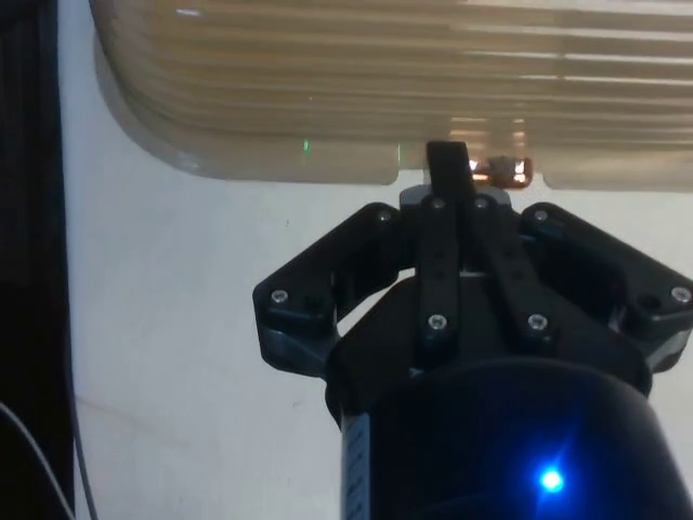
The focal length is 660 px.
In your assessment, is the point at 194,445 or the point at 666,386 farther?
the point at 194,445

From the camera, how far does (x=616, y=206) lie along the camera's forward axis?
54.2 cm

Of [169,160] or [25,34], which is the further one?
[25,34]

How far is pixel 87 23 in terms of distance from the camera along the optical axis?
462mm

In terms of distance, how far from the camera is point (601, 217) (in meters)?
0.546

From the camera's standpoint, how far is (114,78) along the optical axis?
48.2cm

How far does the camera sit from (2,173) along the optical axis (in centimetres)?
124.2

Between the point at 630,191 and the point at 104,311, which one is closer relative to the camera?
the point at 630,191

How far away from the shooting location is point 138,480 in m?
0.747

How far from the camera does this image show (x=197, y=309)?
0.603m

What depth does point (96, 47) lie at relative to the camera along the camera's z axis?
0.470m

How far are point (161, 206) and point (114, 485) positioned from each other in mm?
381

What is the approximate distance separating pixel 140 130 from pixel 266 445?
0.369 meters

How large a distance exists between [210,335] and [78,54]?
0.878 feet

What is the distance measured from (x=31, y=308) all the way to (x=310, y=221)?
2.875ft

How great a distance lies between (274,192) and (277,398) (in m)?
0.237

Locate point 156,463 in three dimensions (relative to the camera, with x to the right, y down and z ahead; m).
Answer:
(-0.211, 0.211, 0.730)

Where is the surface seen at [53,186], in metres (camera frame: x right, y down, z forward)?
(-0.554, -0.159, 1.247)

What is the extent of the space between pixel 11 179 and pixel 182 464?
79.0 centimetres

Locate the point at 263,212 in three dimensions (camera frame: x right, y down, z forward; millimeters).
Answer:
(-70, -49, 545)

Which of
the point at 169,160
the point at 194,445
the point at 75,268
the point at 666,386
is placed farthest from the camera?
the point at 194,445

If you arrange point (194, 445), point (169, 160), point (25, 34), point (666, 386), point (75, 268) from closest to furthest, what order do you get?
point (169, 160) → point (75, 268) → point (666, 386) → point (194, 445) → point (25, 34)

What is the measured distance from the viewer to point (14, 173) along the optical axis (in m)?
1.246
